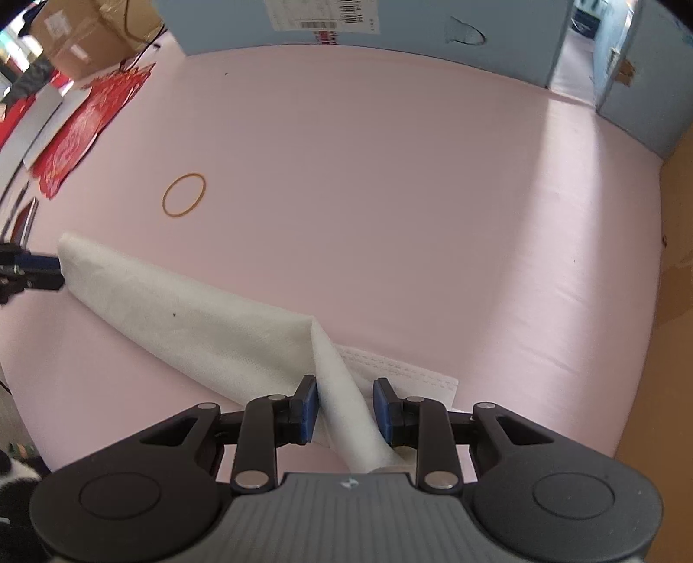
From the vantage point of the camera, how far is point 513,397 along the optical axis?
15.7 centimetres

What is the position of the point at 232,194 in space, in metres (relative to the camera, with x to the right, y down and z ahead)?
(-0.087, -0.087, 0.221)

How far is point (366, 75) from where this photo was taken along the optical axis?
0.241m

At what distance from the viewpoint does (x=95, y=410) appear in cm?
18.9

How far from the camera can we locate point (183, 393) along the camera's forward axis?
0.601 ft

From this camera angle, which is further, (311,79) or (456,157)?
(311,79)

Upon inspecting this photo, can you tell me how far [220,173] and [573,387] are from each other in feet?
0.953

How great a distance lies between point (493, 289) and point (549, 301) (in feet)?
0.123

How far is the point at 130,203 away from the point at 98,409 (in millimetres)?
185

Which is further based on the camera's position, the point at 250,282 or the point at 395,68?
the point at 395,68

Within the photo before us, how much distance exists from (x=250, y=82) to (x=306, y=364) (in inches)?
11.59

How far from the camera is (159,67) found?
0.333 metres

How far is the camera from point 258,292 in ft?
0.639

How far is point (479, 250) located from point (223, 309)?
15.6 centimetres

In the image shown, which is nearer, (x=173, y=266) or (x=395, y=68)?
(x=173, y=266)

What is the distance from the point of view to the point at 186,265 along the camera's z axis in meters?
0.209

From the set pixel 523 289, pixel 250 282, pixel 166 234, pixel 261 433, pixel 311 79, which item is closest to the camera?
pixel 261 433

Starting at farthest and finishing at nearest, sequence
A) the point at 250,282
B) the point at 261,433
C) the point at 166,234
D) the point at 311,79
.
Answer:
the point at 311,79, the point at 166,234, the point at 250,282, the point at 261,433

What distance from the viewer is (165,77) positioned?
1.031ft

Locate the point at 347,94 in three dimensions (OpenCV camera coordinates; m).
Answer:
(-0.002, -0.186, 0.236)

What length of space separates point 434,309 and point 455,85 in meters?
0.208

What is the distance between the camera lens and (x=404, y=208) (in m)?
0.197

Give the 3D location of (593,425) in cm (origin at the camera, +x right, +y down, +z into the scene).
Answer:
(14.5, 6.9, 14.3)
